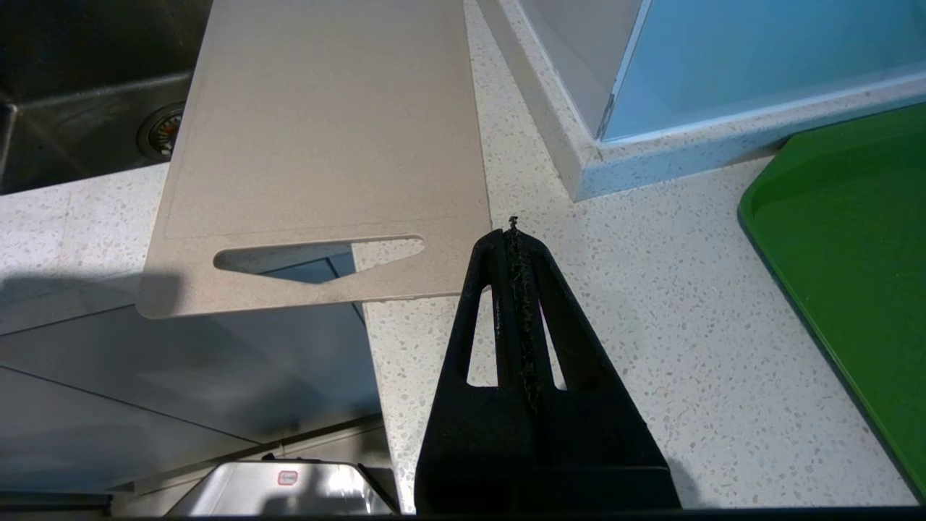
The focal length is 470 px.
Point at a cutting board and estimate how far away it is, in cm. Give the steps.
Location: (325, 123)
Edge pixels: (172, 159), (482, 159)
Size in pixels = 482 - 172 = 310 px
True size ≈ 24.7 cm
Depth = focal length × true size / size in pixels = 470 × 24.7 / 310 = 37.4 cm
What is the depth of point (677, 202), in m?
0.349
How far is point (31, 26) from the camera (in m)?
0.625
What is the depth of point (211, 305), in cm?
31.7
